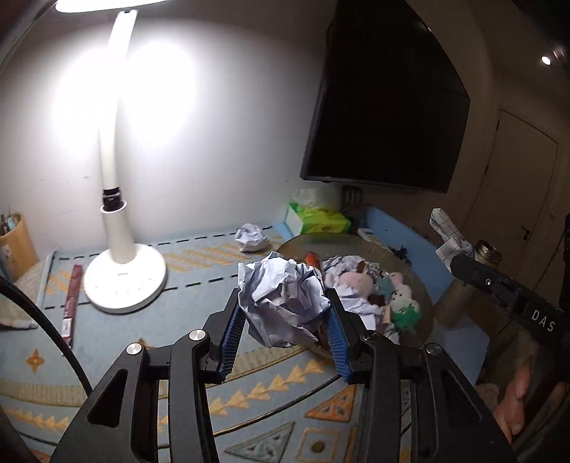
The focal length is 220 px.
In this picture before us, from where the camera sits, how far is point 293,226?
52.0 centimetres

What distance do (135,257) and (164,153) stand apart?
190mm

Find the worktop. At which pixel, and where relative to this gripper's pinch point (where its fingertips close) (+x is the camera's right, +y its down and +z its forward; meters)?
[178, 296], offset (-0.161, 0.056, 0.174)

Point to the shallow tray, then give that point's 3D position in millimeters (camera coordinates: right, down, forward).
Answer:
(420, 285), at (240, 83, 320)

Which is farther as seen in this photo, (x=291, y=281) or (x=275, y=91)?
(x=275, y=91)

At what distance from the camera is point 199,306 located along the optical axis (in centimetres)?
29.7

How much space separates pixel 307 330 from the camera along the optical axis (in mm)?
101

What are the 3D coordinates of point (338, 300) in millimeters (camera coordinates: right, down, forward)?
(28, 31, 104)

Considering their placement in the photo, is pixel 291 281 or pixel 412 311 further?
pixel 412 311

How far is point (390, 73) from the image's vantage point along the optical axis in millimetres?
328

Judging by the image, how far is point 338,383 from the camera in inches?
9.07

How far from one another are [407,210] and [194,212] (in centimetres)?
86.7

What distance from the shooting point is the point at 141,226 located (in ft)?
1.205

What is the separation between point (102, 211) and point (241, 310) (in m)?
0.307

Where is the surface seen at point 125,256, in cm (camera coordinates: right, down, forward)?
(-26.6, 3.1, 30.1)

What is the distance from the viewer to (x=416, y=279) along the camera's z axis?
0.333 metres

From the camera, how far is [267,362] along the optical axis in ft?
0.808

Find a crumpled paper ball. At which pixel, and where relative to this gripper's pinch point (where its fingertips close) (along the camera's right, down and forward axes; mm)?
(281, 299), offset (0, -6, -33)

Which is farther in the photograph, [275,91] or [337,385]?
[275,91]

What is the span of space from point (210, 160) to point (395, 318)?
41.7 centimetres
